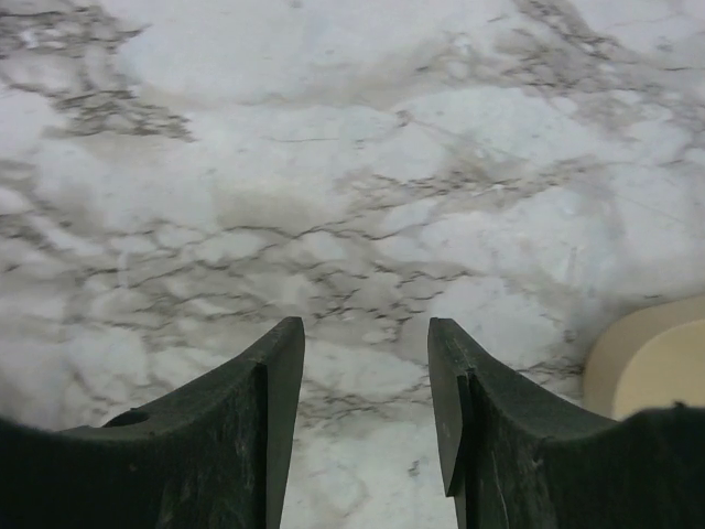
Point (62,74) and point (565,409): which of them is farther from the lens?
point (62,74)
Point (275,247) — depth, in inches?
9.5
Work out how far point (408,494) is from the camera's viewpoint. I need it in inches.
9.7
